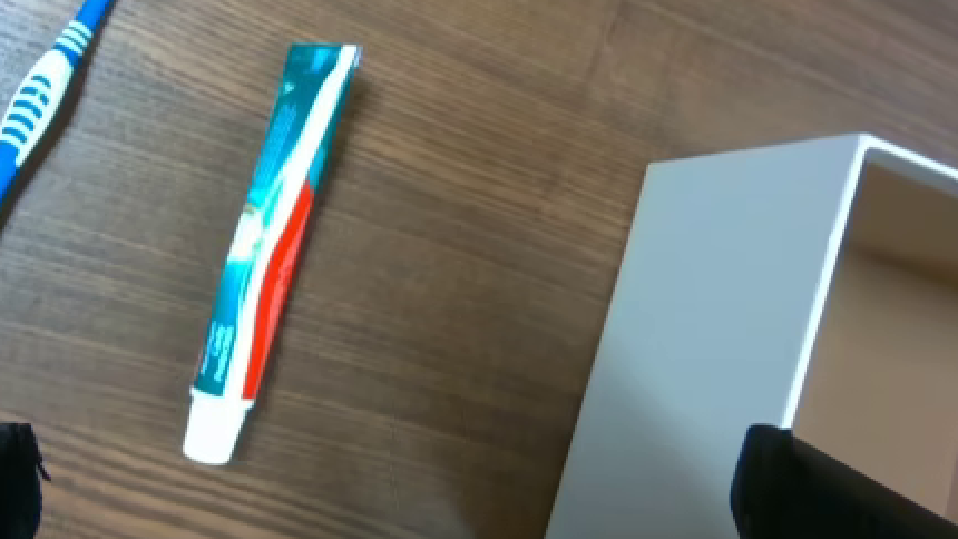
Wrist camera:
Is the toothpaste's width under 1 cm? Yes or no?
no

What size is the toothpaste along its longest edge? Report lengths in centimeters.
14.4

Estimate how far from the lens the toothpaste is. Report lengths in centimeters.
23.3

